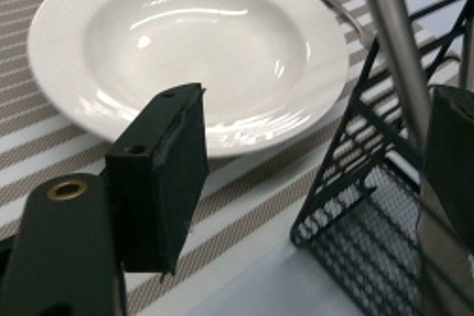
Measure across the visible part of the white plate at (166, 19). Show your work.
Real span ≈ 20.3 cm
Opposite edges: (31, 26), (346, 74)
Apparent span = sqrt((346 - 31)^2 + (74 - 26)^2) = 319 px
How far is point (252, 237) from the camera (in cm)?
23.0
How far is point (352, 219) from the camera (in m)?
0.246
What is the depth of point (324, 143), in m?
0.281
